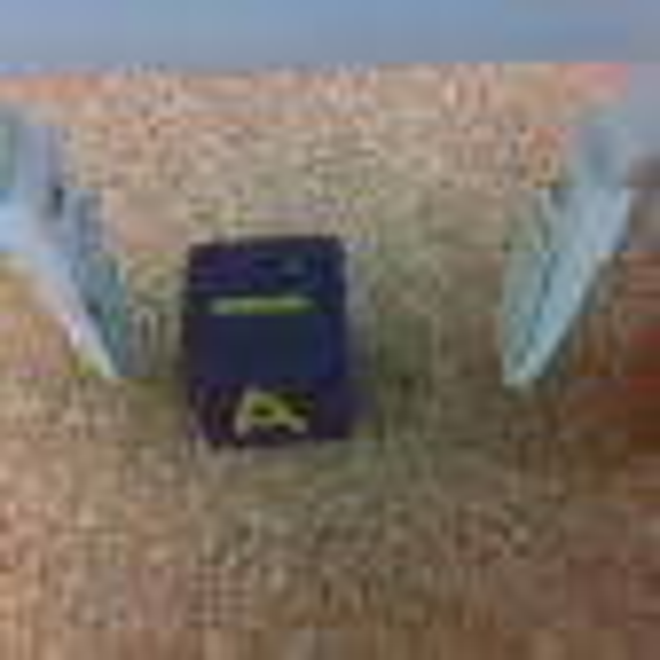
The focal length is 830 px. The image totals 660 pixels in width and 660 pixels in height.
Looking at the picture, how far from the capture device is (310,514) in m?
0.187

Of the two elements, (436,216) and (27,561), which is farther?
(436,216)

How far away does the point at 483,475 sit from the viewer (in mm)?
190

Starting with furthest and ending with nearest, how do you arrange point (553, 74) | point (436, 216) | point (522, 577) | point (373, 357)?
point (553, 74)
point (436, 216)
point (373, 357)
point (522, 577)

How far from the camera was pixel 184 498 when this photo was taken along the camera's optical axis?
7.47 inches

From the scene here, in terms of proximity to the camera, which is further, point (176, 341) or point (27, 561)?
point (176, 341)

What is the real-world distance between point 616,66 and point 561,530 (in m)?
0.150

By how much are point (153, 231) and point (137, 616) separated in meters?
0.104

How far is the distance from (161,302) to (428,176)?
0.274 feet

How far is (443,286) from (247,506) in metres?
0.077

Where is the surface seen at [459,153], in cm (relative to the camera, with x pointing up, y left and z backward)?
(5.2, -3.5, -24.2)

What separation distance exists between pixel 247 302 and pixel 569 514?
8.5cm

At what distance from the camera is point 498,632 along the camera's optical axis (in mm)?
172

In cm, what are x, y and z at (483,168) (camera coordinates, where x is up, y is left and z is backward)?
(4.7, -4.2, -23.8)

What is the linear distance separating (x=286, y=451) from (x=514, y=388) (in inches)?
2.25

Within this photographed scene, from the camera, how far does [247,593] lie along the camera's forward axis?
0.585ft

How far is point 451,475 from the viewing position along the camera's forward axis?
0.625ft

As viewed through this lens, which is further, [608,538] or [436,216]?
[436,216]

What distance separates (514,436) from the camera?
7.68 inches

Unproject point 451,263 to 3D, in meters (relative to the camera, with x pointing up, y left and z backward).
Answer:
(0.018, -0.030, -0.221)

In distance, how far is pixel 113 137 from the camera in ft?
0.819

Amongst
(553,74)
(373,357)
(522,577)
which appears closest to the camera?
(522,577)

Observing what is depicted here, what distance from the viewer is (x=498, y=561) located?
0.180 m
